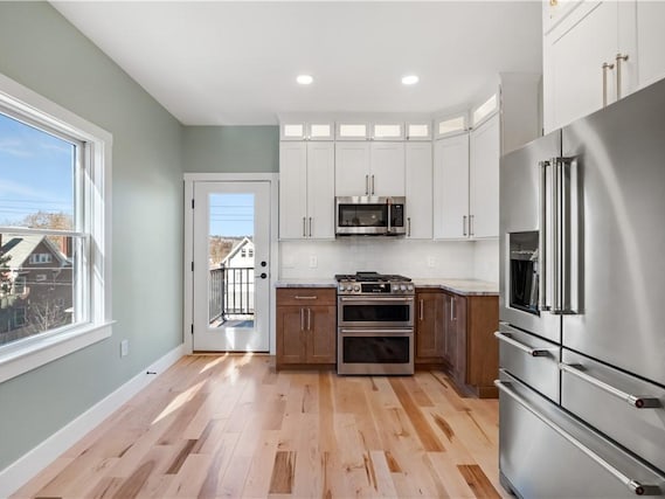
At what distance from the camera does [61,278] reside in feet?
7.83

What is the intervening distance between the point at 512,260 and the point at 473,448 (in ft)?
4.19

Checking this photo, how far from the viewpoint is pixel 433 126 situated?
407cm

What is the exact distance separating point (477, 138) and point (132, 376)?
3.79 metres

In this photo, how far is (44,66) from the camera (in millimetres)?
2092

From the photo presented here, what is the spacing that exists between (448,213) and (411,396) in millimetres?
1889

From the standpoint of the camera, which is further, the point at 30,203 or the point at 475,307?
the point at 475,307

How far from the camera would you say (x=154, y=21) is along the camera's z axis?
2.30 metres

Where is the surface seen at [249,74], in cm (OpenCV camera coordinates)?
(-69, -145, 304)

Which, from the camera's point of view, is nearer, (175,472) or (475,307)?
(175,472)

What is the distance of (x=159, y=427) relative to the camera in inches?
99.4

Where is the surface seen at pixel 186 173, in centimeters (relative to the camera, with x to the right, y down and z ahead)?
(-173, -90, 433)

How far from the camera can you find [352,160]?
13.3 feet

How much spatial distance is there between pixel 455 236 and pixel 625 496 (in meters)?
2.87

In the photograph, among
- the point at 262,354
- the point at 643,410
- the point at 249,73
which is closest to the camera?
the point at 643,410

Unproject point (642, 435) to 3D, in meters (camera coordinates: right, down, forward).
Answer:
(0.92, 0.55, 1.14)

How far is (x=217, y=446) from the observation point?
2283 millimetres

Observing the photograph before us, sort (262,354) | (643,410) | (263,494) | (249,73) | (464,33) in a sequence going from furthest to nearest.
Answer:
1. (262,354)
2. (249,73)
3. (464,33)
4. (263,494)
5. (643,410)

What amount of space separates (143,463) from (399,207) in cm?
314

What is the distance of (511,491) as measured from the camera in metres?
1.89

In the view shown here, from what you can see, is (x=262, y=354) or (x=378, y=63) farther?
(x=262, y=354)

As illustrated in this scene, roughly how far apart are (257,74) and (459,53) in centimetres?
158

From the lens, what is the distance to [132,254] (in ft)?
10.2
